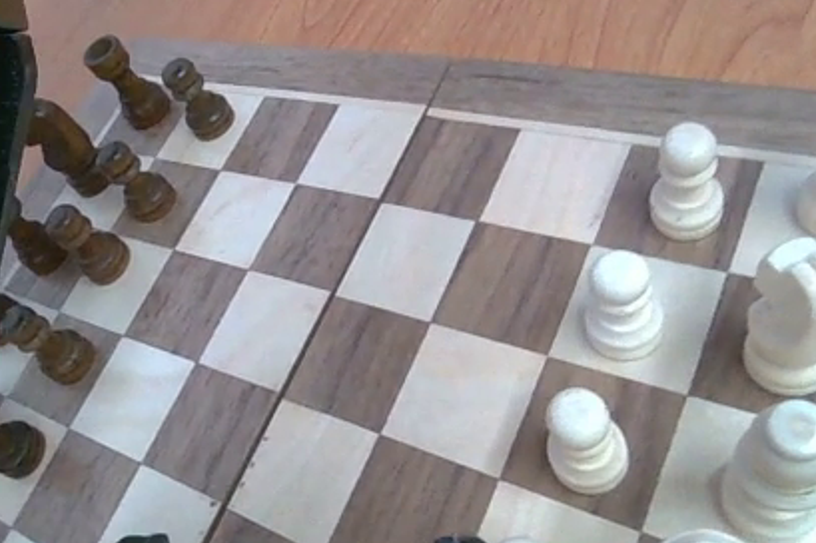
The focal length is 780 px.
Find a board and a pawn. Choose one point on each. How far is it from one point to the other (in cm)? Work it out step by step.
Board: at (338, 342), depth ≈ 20.0 cm
Pawn: at (210, 116), depth ≈ 25.3 cm
Difference in the image plane ≈ 8.0 cm
Depth difference = 25.3 - 20.0 = 5.3 cm
Straight-line distance = √(difference in the image plane² + depth difference²) = √(8.0² + 5.3²) = 9.6 cm
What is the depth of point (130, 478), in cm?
20.5
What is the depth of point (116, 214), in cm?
25.9
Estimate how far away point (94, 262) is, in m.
0.237
